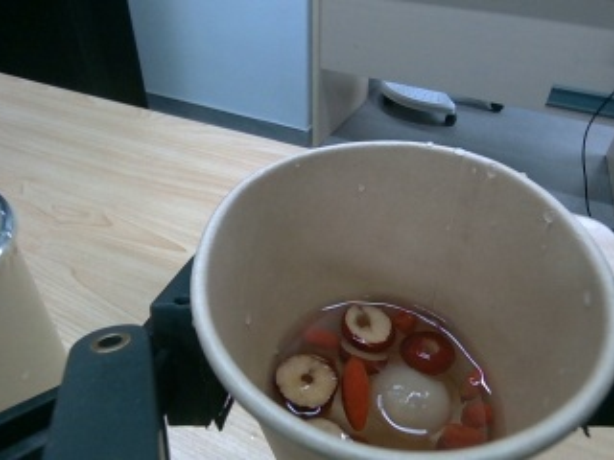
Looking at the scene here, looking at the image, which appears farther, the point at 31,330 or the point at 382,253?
the point at 31,330

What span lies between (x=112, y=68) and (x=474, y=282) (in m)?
1.731

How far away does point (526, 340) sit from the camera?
8.8 centimetres

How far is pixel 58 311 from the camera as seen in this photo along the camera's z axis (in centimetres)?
27.5

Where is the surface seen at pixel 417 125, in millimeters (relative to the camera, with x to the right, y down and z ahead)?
(513, -484, 1891)

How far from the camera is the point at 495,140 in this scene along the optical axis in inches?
70.25

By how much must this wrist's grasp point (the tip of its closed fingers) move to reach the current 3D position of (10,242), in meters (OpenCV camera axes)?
(-0.106, -0.005, 0.019)

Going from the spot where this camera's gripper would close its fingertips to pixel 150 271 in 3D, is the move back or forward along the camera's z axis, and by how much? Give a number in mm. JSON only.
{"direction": "forward", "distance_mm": 192}

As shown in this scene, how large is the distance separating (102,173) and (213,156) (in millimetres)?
102

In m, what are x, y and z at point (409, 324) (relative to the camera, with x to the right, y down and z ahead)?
(0.031, 0.029, 0.124)

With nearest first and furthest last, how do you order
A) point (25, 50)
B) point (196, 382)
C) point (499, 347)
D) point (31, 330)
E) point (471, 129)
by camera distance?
point (196, 382), point (499, 347), point (31, 330), point (25, 50), point (471, 129)

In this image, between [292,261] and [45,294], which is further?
[45,294]

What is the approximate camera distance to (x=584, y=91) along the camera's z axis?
115.1 centimetres

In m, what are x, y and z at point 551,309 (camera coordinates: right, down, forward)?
(0.050, 0.016, 0.081)

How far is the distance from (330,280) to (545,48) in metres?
1.335

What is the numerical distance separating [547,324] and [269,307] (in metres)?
0.062

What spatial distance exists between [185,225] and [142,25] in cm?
171.4

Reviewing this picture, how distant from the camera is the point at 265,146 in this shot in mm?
448

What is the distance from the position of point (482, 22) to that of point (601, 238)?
3.566ft

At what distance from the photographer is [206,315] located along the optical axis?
0.066 meters

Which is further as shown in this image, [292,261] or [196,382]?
[292,261]

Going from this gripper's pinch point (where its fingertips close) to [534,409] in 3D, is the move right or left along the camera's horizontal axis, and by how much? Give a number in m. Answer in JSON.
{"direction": "right", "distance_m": 0.026}

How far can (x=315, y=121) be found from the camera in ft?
5.419

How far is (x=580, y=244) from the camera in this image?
74 mm

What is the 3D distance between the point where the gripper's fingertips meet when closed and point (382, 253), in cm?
1.1

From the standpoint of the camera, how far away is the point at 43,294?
287mm

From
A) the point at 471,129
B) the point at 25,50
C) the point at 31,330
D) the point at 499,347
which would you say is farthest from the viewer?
the point at 471,129
